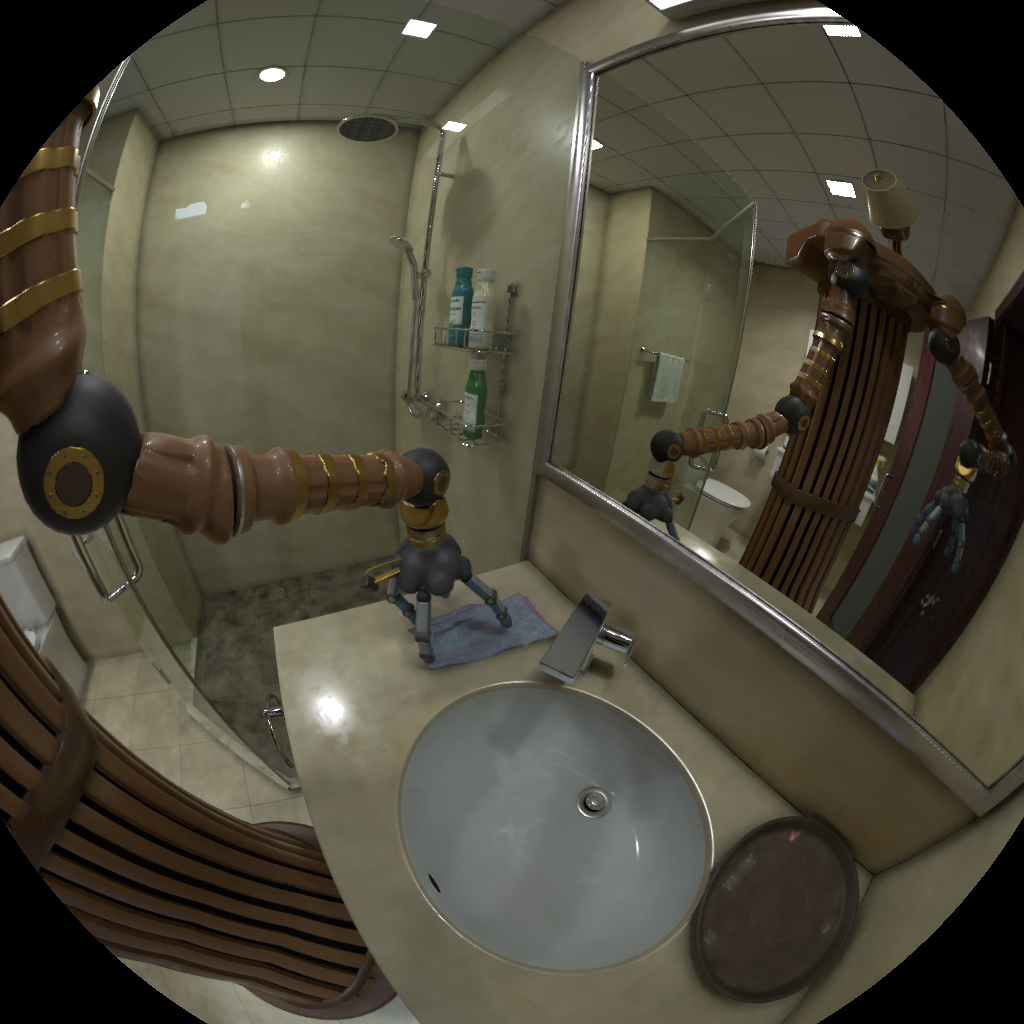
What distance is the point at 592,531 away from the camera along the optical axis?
0.658 meters

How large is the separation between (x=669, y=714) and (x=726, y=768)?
0.476 ft

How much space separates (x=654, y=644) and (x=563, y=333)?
0.574 metres

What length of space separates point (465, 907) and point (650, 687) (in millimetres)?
481

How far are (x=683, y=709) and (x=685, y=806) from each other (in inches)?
6.95

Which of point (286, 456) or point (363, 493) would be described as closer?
point (286, 456)

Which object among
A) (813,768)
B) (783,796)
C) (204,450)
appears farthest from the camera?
(783,796)

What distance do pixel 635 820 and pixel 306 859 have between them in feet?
2.230

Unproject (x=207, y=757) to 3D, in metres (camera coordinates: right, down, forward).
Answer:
(-1.165, 0.940, 0.783)

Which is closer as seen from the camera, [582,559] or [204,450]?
[204,450]

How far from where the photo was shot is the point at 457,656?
0.583 meters

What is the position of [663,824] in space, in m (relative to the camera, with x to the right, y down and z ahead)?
(0.256, 0.528, 0.405)

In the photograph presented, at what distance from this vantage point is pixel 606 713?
1.765 ft

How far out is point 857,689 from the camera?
244mm

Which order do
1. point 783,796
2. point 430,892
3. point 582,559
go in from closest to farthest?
point 430,892, point 783,796, point 582,559

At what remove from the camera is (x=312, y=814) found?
0.978 ft

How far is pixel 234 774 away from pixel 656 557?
1548mm

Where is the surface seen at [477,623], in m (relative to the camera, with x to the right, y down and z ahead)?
(-0.066, 0.213, 0.662)

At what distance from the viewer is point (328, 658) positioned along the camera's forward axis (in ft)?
1.760

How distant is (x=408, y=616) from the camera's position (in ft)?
2.022

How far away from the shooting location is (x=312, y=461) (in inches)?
12.15

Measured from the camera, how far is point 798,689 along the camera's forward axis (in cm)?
33.4
